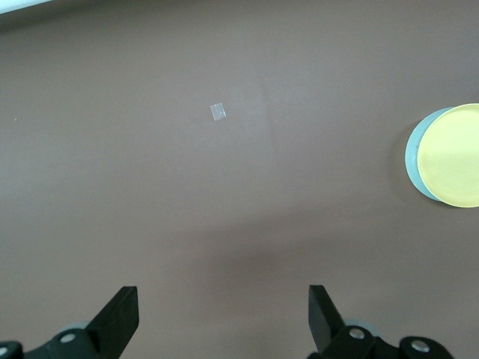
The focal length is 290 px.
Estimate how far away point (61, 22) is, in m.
0.566
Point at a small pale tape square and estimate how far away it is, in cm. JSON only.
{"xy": [218, 112], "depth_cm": 56.7}
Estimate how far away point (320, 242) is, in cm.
58.1
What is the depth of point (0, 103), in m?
0.590
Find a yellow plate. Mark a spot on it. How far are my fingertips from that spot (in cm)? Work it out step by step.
Where the fingertips would meet: at (223, 292), depth ~ 16.4 cm
Yellow plate: at (447, 152), depth ~ 53.7 cm
Forward = object depth - fingertip depth = 53.7 - 16.4 = 37.3 cm
Right of the fingertips ~ 39.5 cm
Down from the fingertips ~ -11.8 cm
Distance = sqrt(forward**2 + right**2 + down**2) = sqrt(37.3**2 + 39.5**2 + (-11.8)**2) = 55.6 cm
